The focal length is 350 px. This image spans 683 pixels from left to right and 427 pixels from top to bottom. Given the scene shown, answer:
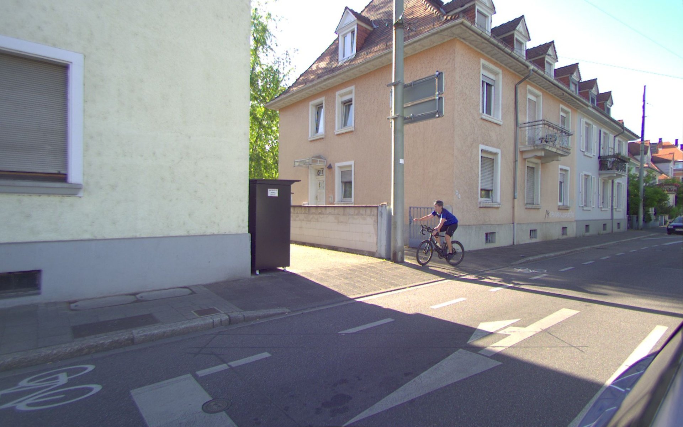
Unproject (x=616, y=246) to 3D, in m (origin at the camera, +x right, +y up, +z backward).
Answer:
(12.30, -1.57, -15.53)

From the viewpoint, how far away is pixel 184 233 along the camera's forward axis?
6389 millimetres

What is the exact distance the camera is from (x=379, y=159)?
14.8m

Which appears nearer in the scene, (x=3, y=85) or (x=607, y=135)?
(x=3, y=85)

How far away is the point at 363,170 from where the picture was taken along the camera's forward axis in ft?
50.8

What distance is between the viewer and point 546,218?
17.4 m

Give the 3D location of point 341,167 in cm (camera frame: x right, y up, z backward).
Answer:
(21, 194, -1692)

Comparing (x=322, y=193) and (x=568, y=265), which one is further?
(x=322, y=193)

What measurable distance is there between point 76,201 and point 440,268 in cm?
771

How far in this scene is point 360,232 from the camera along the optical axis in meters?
10.7

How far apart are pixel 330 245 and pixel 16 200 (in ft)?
26.7

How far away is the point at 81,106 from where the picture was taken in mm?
5418

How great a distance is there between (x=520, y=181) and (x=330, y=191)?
859 cm

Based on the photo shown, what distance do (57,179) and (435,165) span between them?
10762 millimetres

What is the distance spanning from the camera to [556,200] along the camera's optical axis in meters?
18.2

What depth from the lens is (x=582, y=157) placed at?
20.7 m

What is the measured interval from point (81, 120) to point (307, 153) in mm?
13637

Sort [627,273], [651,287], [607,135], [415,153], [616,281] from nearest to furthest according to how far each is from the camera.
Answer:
[651,287]
[616,281]
[627,273]
[415,153]
[607,135]

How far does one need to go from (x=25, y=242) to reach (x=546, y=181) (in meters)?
19.2

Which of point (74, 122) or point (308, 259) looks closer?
point (74, 122)

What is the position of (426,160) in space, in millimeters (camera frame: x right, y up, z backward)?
(3295, 1719, -12954)

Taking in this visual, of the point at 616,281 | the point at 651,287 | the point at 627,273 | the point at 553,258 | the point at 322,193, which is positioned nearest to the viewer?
the point at 651,287

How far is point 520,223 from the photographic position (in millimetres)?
15363
